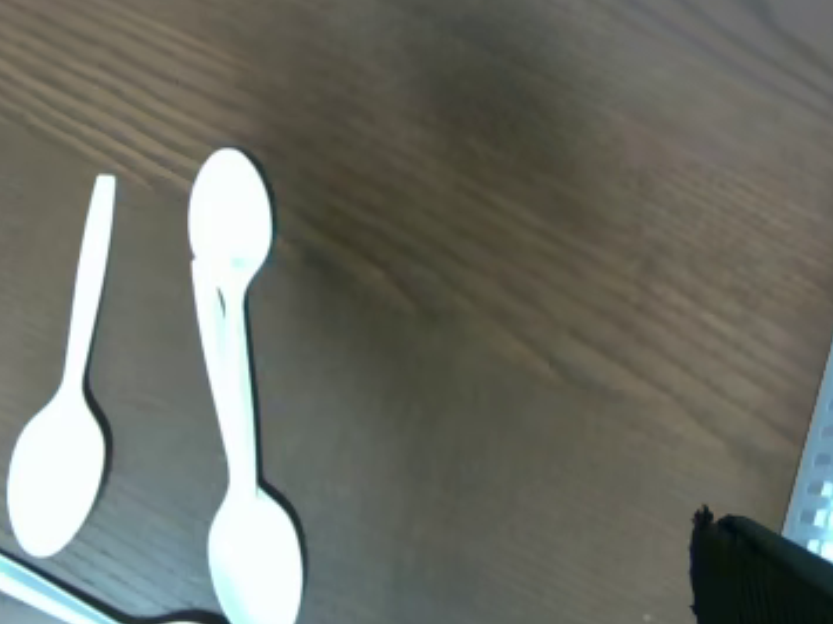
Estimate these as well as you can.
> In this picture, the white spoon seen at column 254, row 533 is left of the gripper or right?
left
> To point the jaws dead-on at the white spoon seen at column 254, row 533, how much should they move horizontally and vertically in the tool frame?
left by 0.032 m, down by 0.164 m
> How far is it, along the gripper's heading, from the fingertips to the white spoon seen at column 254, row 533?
approx. 0.174 m
